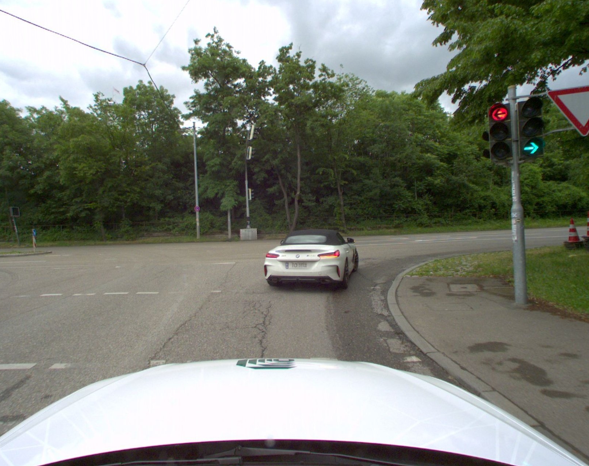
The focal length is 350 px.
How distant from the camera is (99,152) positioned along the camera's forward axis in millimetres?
28439

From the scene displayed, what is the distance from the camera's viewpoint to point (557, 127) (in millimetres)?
38909

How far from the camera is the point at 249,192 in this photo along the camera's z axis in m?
34.5

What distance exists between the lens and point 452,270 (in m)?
9.78

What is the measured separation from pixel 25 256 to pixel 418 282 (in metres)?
20.5

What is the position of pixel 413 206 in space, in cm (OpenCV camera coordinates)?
(1052, -239, 3306)

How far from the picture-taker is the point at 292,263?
296 inches

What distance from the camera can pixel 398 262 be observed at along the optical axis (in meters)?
12.5

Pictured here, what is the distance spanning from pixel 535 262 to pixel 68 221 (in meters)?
33.7

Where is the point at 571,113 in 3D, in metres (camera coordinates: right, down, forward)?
(4.07, -1.77, 5.66)

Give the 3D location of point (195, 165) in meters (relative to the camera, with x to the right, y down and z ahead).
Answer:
(-10.20, -6.75, 34.81)

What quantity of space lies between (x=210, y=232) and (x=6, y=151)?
57.2 feet

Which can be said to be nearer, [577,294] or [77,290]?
[577,294]

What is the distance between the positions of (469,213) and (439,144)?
6751 millimetres

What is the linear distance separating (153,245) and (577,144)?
25.0 m

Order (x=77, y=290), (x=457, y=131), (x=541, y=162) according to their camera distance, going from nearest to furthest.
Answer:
1. (x=77, y=290)
2. (x=457, y=131)
3. (x=541, y=162)

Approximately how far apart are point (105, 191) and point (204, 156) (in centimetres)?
866

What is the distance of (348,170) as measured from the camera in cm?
3179

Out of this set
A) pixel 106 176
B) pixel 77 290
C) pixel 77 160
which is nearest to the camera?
pixel 77 290

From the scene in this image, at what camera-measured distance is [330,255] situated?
7.54 m

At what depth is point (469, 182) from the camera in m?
31.8

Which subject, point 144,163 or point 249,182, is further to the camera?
point 249,182

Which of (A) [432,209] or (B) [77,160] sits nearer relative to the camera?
(B) [77,160]
